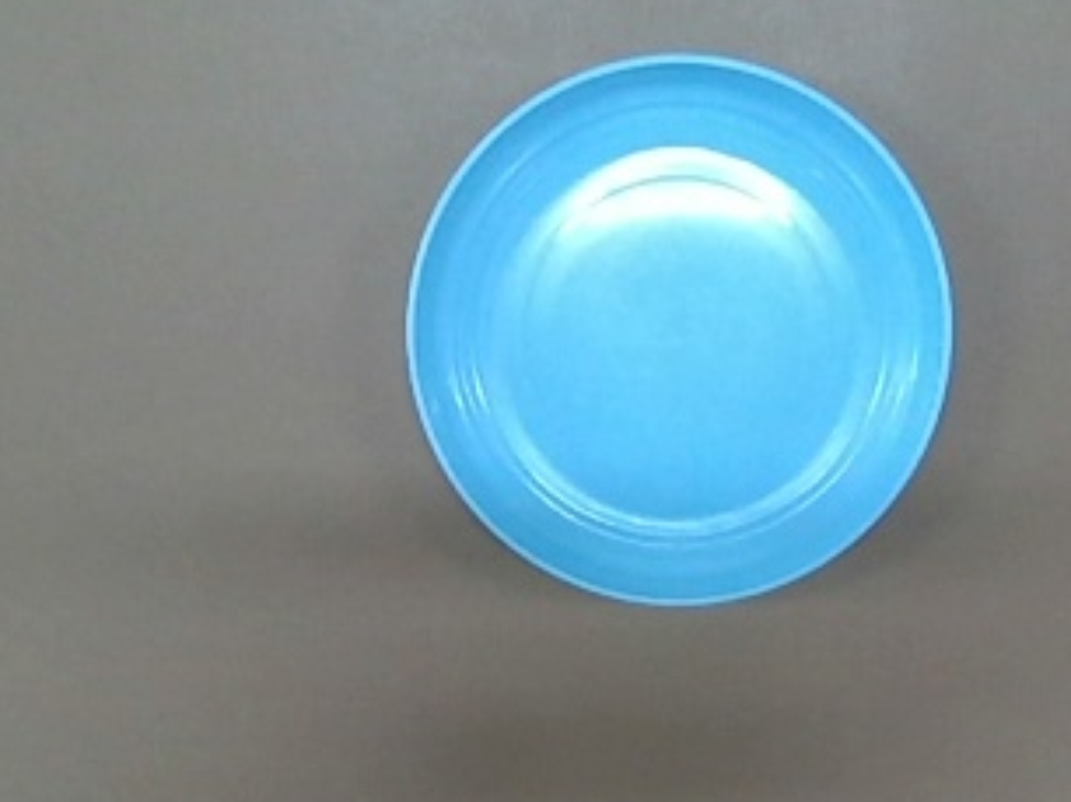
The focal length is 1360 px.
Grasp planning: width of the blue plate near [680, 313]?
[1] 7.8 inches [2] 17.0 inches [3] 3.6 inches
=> [1] 7.8 inches
